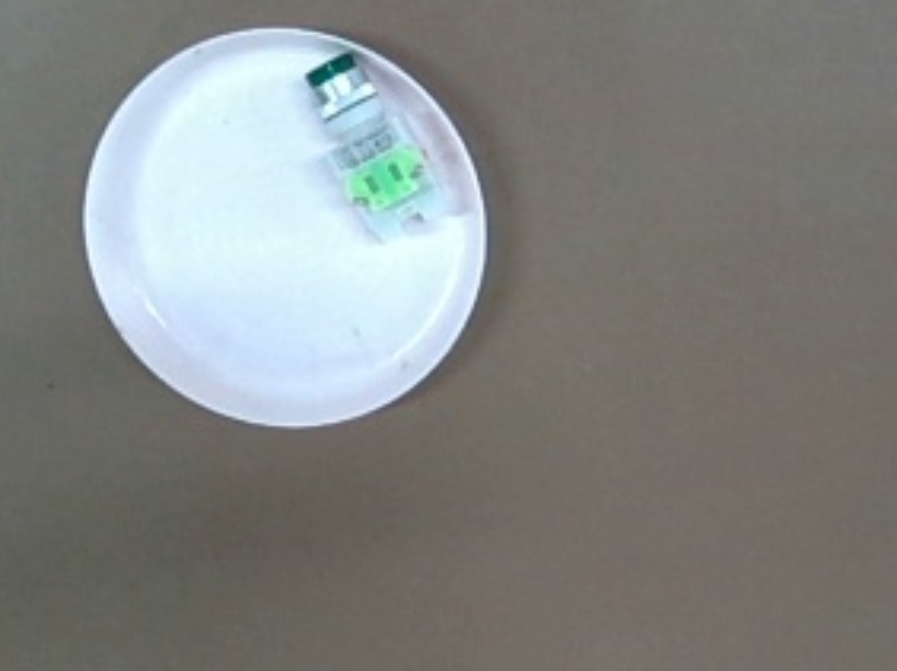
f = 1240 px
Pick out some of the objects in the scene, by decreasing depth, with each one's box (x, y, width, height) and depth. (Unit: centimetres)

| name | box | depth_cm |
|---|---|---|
| white plate | [83, 29, 404, 397] | 58.2 |
| small clear bottle | [305, 51, 140, 191] | 54.3 |

